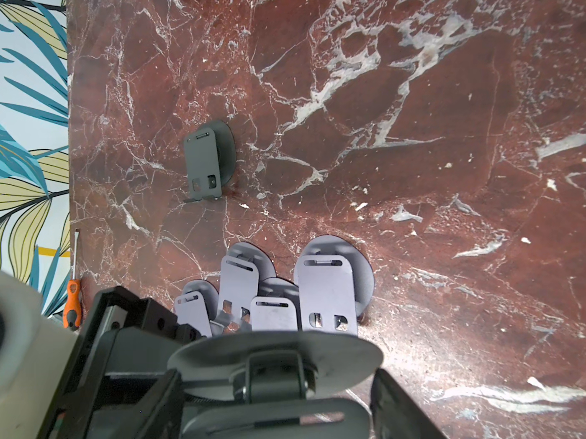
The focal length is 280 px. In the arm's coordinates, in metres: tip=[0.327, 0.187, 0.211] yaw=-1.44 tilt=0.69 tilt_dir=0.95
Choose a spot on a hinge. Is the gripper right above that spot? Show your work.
Hinge: pixel (272, 377)
Spot straight below the gripper: (275, 383)
Offset right in the image ≈ 0.003 m
Offset up in the image ≈ 0.005 m
Image right, in the arm's axes = (cos(yaw), sin(yaw)) = (cos(-1.44), sin(-1.44)) = (0.130, -0.991)
Image up, in the arm's axes = (-sin(yaw), cos(yaw)) = (0.991, 0.130)
Move = offset right × image right + offset up × image up = 0.003 × (0.130, -0.991) + 0.005 × (0.991, 0.130) = (0.005, -0.002) m
Target = tip + move = (0.327, 0.187) + (0.005, -0.002) = (0.332, 0.185) m
Distance to move = √(0.005² + (-0.002)²) = 0.005 m
Lined up (within 0.02 m)? 0.005 < 0.02, so yes
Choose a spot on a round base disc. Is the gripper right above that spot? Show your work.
Round base disc: pixel (335, 353)
Spot straight below the gripper: (275, 383)
Offset right in the image ≈ 0.016 m
Offset up in the image ≈ 0.008 m
Image right, in the arm's axes = (cos(yaw), sin(yaw)) = (cos(-1.44), sin(-1.44)) = (0.130, -0.991)
Image up, in the arm's axes = (-sin(yaw), cos(yaw)) = (0.991, 0.130)
Move = offset right × image right + offset up × image up = 0.016 × (0.130, -0.991) + 0.008 × (0.991, 0.130) = (0.010, -0.015) m
Target = tip + move = (0.327, 0.187) + (0.010, -0.015) = (0.337, 0.172) m
Distance to move = √(0.010² + (-0.015)²) = 0.018 m
Lined up (within 0.02 m)? 0.018 < 0.02, so yes
